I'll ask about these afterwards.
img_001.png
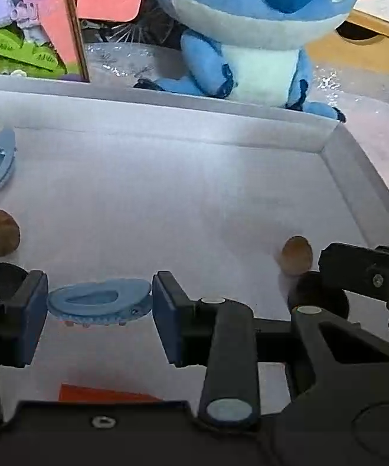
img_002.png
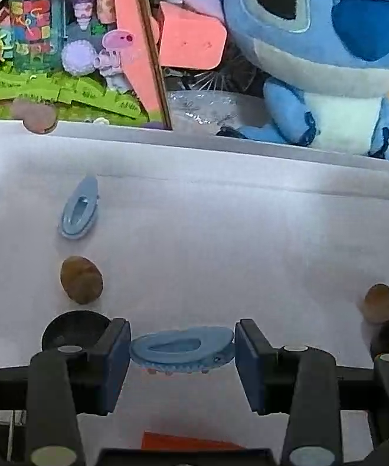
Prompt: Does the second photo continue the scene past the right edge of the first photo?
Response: no

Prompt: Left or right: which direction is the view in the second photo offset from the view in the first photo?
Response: left

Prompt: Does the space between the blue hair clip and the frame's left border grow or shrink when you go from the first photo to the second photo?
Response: grow

